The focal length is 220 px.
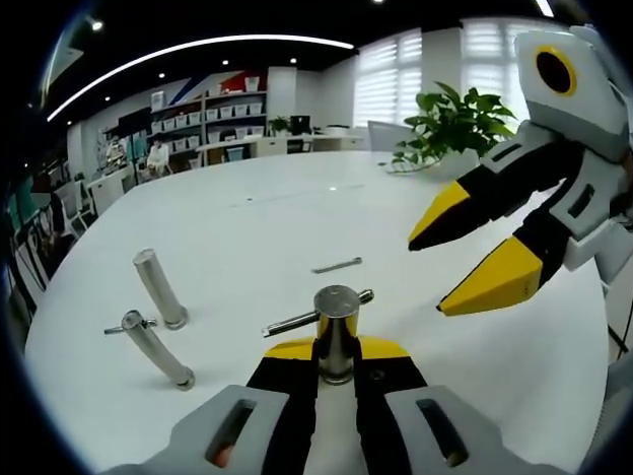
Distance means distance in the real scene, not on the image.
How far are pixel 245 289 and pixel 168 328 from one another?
0.080 metres

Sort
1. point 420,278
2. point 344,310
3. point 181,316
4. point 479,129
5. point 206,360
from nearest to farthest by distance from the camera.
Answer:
point 344,310, point 206,360, point 181,316, point 420,278, point 479,129

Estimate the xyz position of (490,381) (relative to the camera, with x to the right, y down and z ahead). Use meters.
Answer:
(0.118, 0.099, 0.086)

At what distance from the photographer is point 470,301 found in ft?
0.221

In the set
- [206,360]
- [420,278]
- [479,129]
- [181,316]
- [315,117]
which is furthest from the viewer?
[315,117]

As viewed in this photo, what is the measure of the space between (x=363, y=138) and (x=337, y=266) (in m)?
3.329

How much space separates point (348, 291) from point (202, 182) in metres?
0.620

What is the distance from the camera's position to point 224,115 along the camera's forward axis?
150.45 inches

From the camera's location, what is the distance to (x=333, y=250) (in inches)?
9.38

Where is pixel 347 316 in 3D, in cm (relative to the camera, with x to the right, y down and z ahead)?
(1.2, 3.2, 8.2)

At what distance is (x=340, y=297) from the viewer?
9.1 centimetres

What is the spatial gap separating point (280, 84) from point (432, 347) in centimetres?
553.9

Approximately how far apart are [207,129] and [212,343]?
498.2 cm

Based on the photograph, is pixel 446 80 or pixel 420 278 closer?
pixel 420 278

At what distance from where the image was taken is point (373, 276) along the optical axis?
196mm

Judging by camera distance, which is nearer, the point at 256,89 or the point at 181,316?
the point at 181,316

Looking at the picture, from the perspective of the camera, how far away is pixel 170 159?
3.770 m

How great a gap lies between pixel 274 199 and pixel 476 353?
0.375 metres

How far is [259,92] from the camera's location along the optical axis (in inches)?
153.28

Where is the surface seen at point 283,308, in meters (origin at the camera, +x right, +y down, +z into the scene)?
(-0.027, 0.056, 0.164)

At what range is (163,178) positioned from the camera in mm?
719

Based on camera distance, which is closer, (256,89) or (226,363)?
(226,363)

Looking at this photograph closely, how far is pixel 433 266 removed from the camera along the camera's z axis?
0.207 meters
